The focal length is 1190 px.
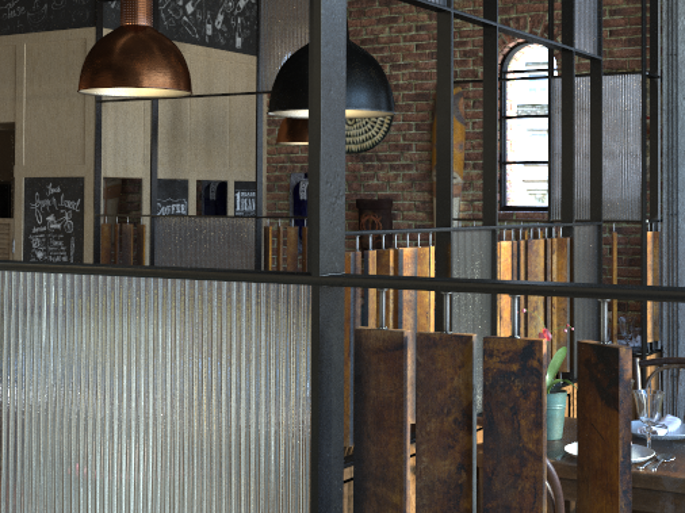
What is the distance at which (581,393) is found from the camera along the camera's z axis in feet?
3.72

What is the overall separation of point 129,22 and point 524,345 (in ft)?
9.37

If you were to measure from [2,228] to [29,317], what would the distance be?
612 centimetres

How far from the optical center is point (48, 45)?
710 cm

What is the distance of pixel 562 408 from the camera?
3964mm

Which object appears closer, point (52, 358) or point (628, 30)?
point (52, 358)

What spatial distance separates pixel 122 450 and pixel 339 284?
0.36m

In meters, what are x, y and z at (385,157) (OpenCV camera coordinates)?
(0.28, -0.66, 7.96)

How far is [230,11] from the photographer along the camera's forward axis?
8050mm

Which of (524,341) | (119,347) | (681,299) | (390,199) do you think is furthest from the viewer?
(390,199)

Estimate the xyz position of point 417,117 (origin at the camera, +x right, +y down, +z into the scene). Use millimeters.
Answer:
(493, -920, 7822)

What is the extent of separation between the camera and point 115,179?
7.10 m

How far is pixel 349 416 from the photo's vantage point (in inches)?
122

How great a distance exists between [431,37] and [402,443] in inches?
266

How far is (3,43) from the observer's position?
23.9 feet

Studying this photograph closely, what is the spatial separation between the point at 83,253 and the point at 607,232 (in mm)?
3125

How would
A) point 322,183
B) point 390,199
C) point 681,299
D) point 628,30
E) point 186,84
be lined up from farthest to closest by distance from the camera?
point 390,199
point 628,30
point 186,84
point 322,183
point 681,299

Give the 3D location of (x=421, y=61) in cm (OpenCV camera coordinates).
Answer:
(52, -129, 780)

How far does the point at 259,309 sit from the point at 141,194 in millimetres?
6136

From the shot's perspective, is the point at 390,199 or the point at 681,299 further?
the point at 390,199

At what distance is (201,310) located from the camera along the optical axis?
1337 millimetres

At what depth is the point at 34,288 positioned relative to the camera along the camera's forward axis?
4.82ft

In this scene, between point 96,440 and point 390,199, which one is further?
point 390,199
